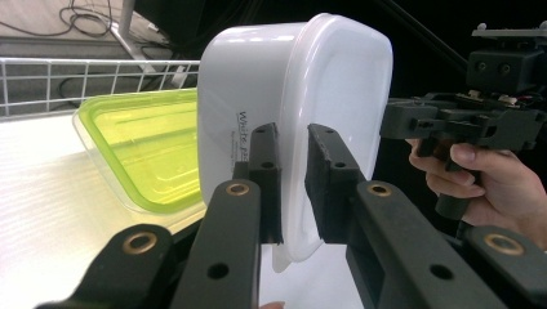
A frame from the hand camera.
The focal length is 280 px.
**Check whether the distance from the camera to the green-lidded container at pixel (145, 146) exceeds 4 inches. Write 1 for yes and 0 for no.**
1

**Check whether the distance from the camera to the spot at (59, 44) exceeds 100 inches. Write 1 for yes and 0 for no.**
0

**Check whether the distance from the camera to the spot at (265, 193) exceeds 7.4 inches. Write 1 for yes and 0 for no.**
0

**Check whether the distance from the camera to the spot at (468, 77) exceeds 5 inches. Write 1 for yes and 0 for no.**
1

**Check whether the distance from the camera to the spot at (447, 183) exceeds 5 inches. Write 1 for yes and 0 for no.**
1

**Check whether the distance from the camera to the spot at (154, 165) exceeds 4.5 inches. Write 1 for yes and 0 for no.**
1

